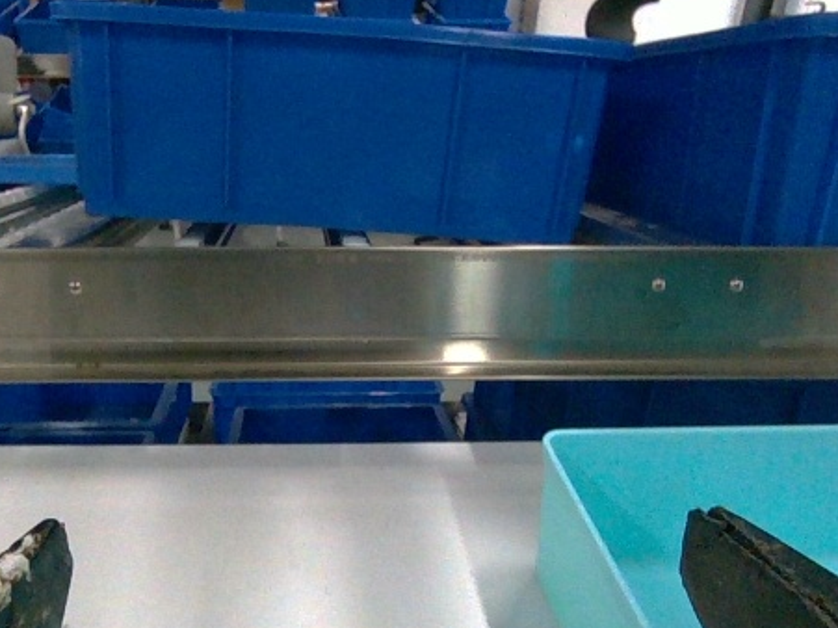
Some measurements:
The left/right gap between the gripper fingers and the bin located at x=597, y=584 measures 0.13 m right.
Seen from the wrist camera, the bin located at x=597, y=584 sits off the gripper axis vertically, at 0.21 m down.
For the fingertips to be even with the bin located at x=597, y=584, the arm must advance 0.19 m.
